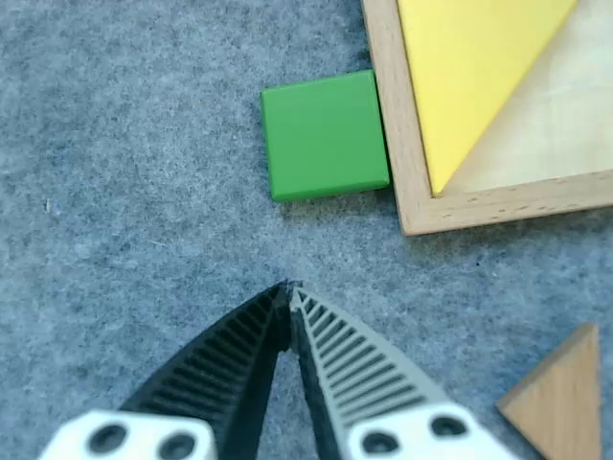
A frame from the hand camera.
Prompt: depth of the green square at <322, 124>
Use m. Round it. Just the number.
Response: 0.12

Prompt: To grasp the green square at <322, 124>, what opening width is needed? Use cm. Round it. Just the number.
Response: 3

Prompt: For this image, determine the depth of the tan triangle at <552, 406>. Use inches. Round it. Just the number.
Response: 4

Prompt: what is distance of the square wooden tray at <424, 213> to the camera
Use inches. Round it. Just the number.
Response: 5

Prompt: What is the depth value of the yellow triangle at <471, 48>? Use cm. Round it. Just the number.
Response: 12

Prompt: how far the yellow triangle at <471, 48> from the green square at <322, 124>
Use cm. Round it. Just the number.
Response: 5

